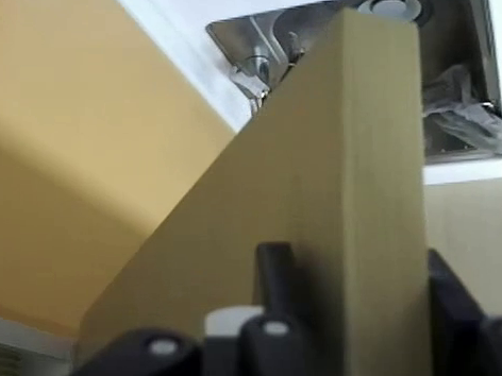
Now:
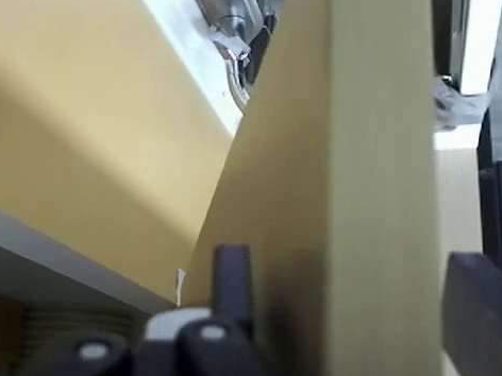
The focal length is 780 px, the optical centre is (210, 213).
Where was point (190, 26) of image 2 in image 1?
[214, 67]
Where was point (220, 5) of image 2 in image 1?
[242, 47]
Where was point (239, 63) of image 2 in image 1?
[260, 102]
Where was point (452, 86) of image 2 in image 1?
[494, 112]
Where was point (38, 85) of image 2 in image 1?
[34, 135]
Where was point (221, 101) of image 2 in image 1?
hidden
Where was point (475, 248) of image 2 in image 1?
out of view
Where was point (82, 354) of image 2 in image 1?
on the gripper
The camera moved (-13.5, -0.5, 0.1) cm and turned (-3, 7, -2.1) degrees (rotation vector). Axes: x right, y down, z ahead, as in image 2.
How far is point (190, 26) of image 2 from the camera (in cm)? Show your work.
In image 1: (214, 67)
Lens distortion: small
Corrected for the turn = (214, 67) rotated by (3, -7, 2.1) degrees = (124, 22)
Disparity in x = 124 - 190 = -66 px
Pixels from centre = 124 - 210 = -86 px
Depth = (focal length * move right - pixels from centre * move ahead) / disparity = (780 * (-13.5) - (-86) * 0.1) / (-66) = (-10530 - (-8.6)) / (-66) = -10521.4 / (-66) = 159.4 cm
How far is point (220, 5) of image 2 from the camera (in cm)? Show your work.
In image 1: (242, 47)
Lens distortion: small
Corrected for the turn = (242, 47) rotated by (3, -7, 2.1) degrees = (153, 3)
Disparity in x = 153 - 220 = -67 px
Pixels from centre = 153 - 210 = -57 px
Depth = (focal length * move right - pixels from centre * move ahead) / disparity = (780 * (-13.5) - (-57) * 0.1) / (-67) = (-10530 - (-5.7)) / (-67) = -10524.3 / (-67) = 157.1 cm
